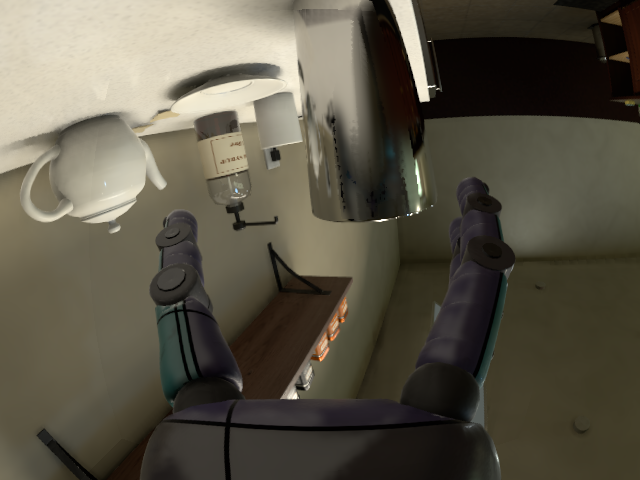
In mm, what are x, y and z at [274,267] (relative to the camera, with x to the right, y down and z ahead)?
(-160, 96, 1019)

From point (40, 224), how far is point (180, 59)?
396 mm

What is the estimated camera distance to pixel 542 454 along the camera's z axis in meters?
1.073

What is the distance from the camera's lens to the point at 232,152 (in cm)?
54.8

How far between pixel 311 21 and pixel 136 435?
753 millimetres

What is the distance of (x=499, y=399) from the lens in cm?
159.4

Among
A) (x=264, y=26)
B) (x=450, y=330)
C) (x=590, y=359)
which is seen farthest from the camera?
(x=590, y=359)

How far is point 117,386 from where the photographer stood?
445mm

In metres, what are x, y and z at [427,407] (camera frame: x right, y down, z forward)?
(0.015, 0.023, 0.034)

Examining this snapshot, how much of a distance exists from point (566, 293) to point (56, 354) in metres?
3.777

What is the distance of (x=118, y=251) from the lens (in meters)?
0.487

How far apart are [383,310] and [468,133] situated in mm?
2221

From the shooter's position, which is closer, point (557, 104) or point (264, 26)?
point (264, 26)

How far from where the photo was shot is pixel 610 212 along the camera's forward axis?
8.082ft

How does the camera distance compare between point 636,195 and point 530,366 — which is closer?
point 530,366

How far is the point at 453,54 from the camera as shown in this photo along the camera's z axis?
263.2cm

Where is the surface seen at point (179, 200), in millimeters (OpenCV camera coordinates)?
(-334, -94, 640)

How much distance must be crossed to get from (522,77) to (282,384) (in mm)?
3693

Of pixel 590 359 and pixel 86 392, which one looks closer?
pixel 86 392

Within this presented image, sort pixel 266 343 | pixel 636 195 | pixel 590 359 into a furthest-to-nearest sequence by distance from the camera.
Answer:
pixel 636 195, pixel 590 359, pixel 266 343

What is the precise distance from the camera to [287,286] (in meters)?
1.078

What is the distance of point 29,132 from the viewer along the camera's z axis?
0.611 ft

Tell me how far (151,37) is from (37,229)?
422 millimetres
